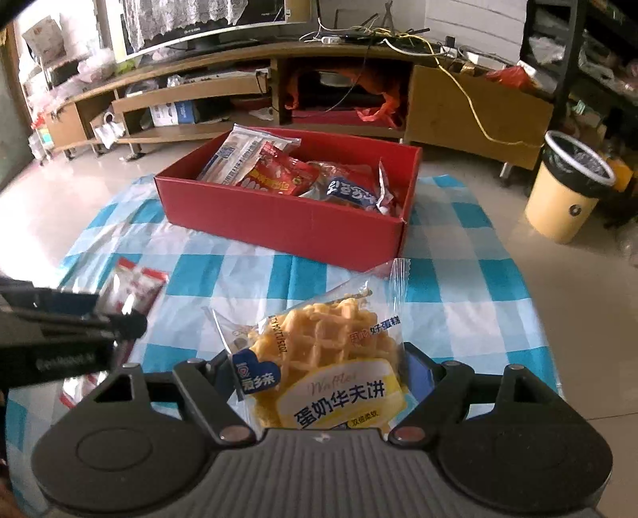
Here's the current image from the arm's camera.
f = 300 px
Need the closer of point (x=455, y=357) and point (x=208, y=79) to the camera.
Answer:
Point (x=455, y=357)
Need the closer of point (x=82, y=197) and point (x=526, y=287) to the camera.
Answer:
Point (x=526, y=287)
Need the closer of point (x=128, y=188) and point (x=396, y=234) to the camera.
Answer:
Point (x=396, y=234)
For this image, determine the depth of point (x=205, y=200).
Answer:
286 mm
